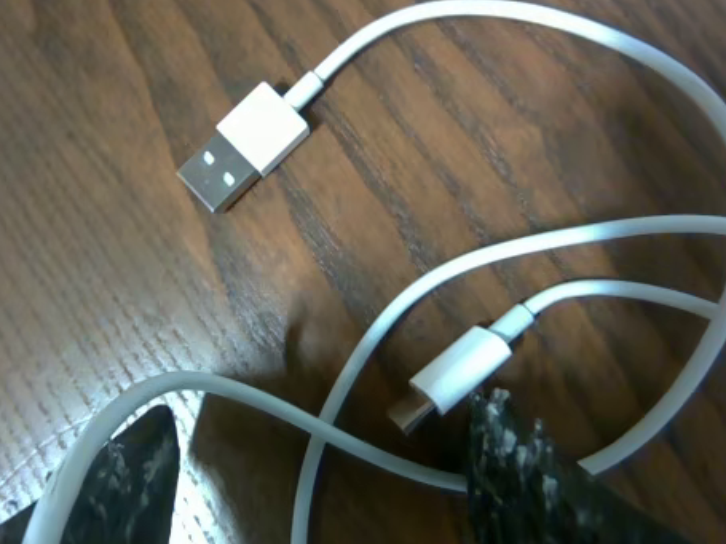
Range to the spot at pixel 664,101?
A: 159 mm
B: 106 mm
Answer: B
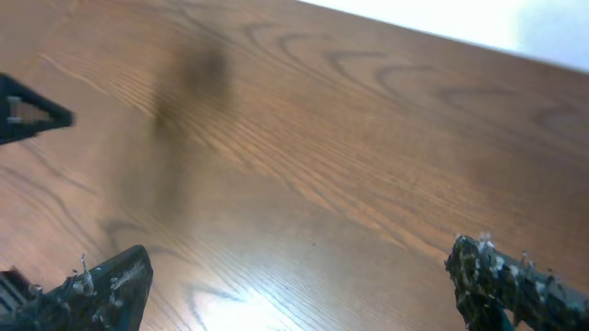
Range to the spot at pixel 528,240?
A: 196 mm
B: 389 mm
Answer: B
